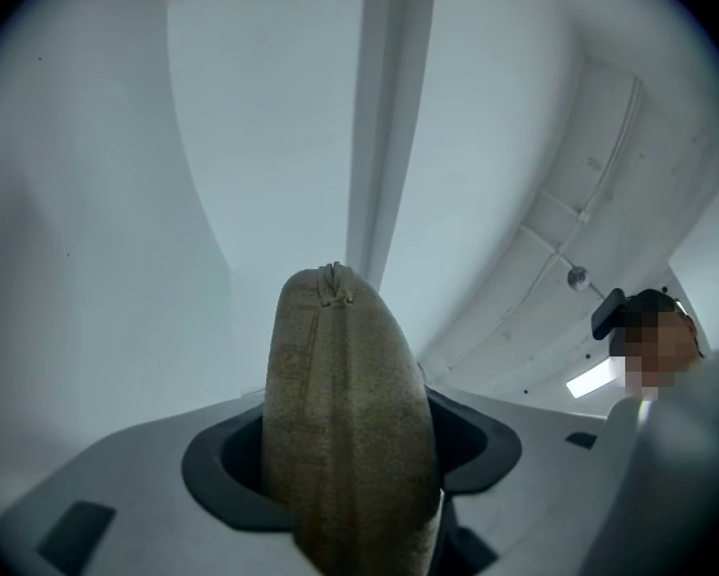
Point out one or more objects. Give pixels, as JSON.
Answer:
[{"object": "case", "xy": [344, 374]}]

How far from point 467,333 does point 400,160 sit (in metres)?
2.563

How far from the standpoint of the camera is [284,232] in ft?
2.546

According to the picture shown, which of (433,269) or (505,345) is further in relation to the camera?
(505,345)

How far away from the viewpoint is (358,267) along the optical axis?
3.726ft

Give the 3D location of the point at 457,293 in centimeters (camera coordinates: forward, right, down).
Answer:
(183.6, 98.7, 5.4)

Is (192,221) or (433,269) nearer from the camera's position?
(192,221)

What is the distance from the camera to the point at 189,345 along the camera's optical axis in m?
0.333

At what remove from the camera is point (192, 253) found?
1.411ft

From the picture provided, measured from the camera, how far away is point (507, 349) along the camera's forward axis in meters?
2.078

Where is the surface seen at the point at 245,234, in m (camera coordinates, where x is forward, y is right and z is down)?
(0.694, -0.462, -0.223)

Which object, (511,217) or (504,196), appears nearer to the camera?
(504,196)

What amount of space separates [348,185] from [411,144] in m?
0.297

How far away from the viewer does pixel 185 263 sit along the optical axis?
0.387m

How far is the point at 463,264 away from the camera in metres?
1.431

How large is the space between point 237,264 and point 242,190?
1.115 ft

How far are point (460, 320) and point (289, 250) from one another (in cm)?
254.9

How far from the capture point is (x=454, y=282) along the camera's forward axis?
1594mm
